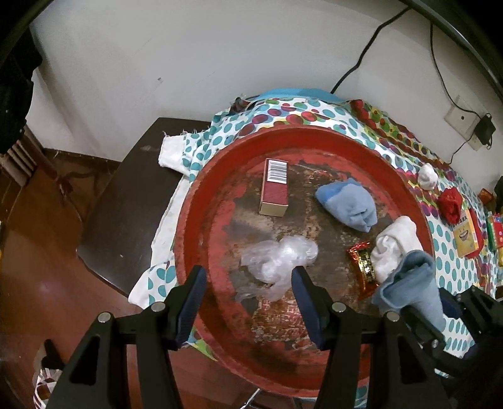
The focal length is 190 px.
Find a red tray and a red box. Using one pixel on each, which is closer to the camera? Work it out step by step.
Red tray: at (259, 338), depth ≈ 16.4 cm
Red box: at (275, 186), depth ≈ 20.7 cm
Comparison: 16.4 < 20.7
Closer to the camera: red tray
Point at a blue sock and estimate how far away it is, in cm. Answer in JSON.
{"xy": [348, 202], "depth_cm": 19.2}
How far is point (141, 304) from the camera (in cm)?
29.9
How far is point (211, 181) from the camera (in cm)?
21.4
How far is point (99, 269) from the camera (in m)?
0.320
